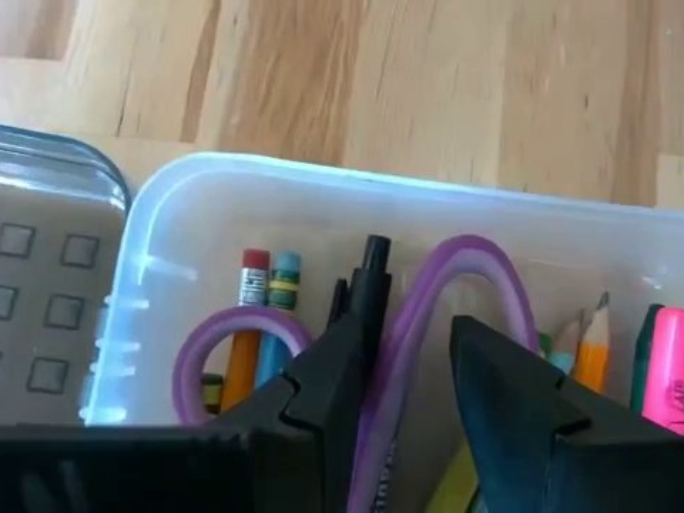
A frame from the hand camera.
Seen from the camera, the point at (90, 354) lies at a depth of 12.6cm.
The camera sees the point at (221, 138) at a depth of 13.4cm.
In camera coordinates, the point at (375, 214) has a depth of 12.3cm.
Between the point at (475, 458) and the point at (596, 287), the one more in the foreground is the point at (475, 458).
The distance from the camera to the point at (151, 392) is 12.1cm.
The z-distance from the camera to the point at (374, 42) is 13.4cm.
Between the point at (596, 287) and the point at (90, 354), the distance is 13.4cm.
